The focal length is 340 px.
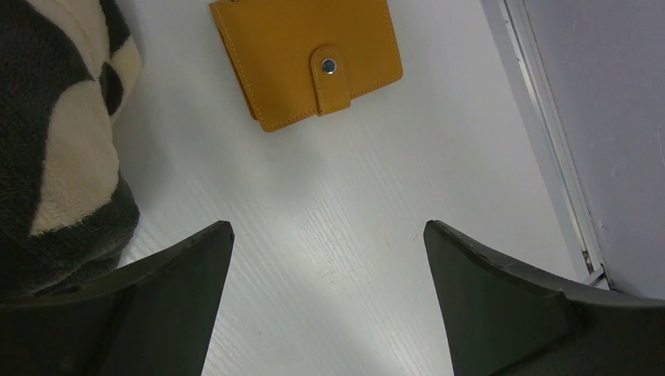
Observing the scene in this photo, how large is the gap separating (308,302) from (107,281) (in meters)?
0.19

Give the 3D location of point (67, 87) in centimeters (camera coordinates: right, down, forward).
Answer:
(-10.4, -4.0, 13.3)

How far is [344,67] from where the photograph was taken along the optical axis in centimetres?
21.3

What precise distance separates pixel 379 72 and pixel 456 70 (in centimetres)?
7.5

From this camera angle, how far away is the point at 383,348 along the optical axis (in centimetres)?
28.4

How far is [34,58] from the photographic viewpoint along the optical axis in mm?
119

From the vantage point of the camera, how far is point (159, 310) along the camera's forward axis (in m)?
0.09

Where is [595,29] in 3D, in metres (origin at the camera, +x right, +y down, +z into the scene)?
(0.222, -0.134, 0.281)

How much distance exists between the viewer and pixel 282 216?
0.778 ft

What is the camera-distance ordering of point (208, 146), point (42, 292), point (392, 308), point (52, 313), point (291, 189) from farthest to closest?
point (392, 308) > point (291, 189) > point (208, 146) > point (42, 292) > point (52, 313)

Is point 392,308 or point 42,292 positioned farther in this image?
point 392,308

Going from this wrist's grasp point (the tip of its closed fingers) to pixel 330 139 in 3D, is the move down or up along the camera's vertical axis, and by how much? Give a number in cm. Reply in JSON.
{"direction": "up", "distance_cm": 5.2}

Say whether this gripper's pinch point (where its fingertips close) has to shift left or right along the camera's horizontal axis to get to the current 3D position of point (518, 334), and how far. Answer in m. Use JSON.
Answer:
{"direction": "right", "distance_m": 0.044}

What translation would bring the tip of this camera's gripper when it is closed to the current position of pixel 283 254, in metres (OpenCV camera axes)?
(-0.032, 0.030, 0.093)

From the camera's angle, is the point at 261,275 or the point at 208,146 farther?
the point at 261,275

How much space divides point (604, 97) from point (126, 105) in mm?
388

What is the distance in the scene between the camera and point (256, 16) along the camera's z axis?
0.20 m

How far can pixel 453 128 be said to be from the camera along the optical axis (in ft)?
0.88

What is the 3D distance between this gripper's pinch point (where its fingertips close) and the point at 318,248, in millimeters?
104

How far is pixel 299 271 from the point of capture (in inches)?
9.77

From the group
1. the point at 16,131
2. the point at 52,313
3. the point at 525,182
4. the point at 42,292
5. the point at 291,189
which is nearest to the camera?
the point at 52,313

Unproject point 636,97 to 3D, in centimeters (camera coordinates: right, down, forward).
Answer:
(25.9, -7.8, 28.5)

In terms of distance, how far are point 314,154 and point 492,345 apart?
171 mm

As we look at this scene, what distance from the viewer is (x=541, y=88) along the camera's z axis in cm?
31.9

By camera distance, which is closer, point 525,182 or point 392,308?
point 392,308

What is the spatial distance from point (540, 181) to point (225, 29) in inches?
11.40

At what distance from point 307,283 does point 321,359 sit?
0.218ft
